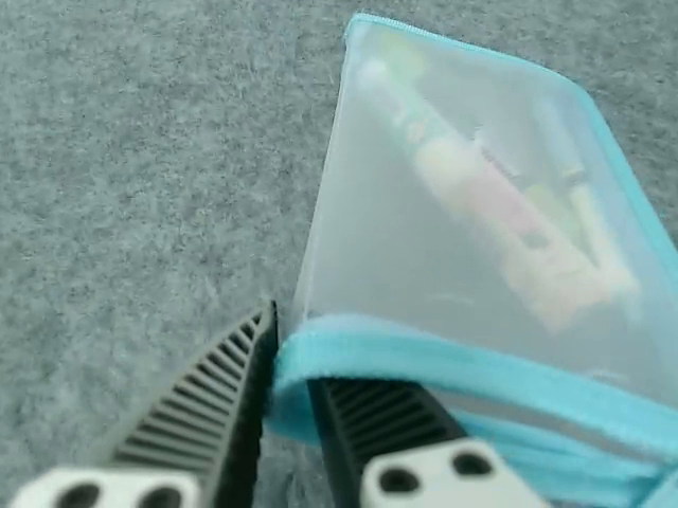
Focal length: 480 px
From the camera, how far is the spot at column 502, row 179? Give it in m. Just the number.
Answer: 0.189
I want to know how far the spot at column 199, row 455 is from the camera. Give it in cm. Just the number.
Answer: 7.1
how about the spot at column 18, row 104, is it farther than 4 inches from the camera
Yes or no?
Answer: Yes.
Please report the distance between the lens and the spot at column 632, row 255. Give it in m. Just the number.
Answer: 0.177
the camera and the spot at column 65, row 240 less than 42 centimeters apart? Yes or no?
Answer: Yes.
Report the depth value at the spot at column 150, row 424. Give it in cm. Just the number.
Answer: 7.6
